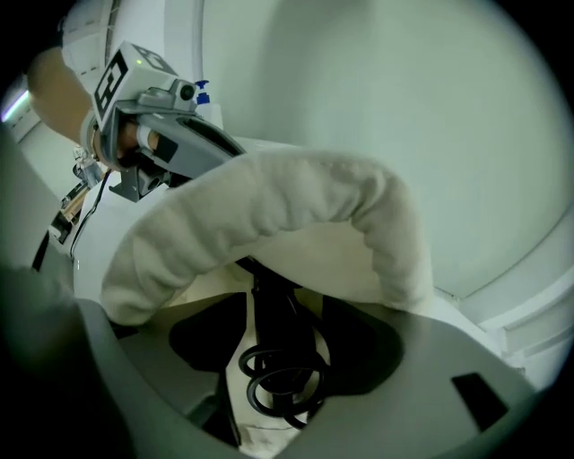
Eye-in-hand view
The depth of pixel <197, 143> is 8cm.
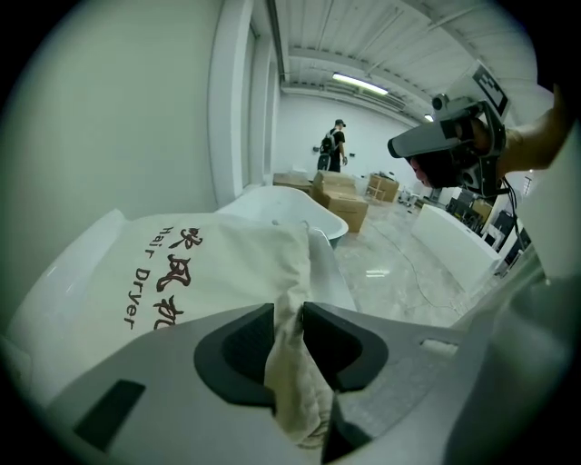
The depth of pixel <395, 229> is 220cm.
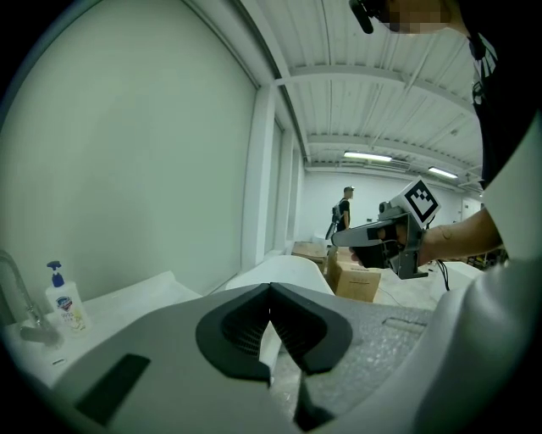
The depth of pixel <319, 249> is 200cm.
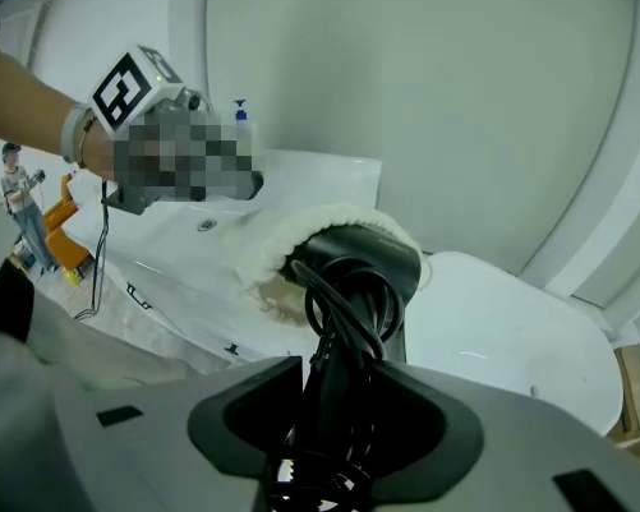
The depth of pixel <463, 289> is 54cm.
